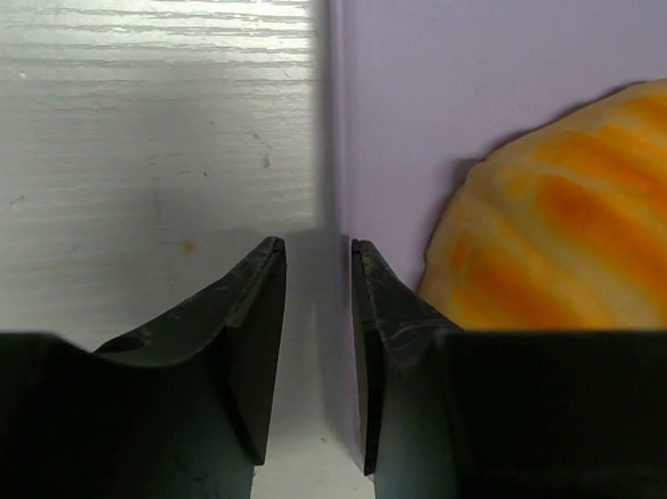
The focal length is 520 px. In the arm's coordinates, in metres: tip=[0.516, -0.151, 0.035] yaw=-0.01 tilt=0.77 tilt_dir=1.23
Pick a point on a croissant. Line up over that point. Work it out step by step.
Croissant: at (573, 230)
Spot straight below the gripper: (306, 240)
Error right in the picture ≈ 0.057 m
Error up in the picture ≈ 0.010 m
Picture right, in the arm's axes = (cos(yaw), sin(yaw)) = (cos(-0.01), sin(-0.01)) = (1.000, -0.010)
Picture up, in the arm's axes = (-sin(yaw), cos(yaw)) = (0.010, 1.000)
Move = error right · picture right + error up · picture up = 0.057 · (1.000, -0.010) + 0.010 · (0.010, 1.000) = (0.057, 0.009) m
New position = tip + move = (0.516, -0.151) + (0.057, 0.009) = (0.573, -0.142) m
Length of the move = √(0.057² + 0.009²) = 0.058 m
Lined up before the move (within 0.02 m)? 0.058 ≥ 0.02, so no
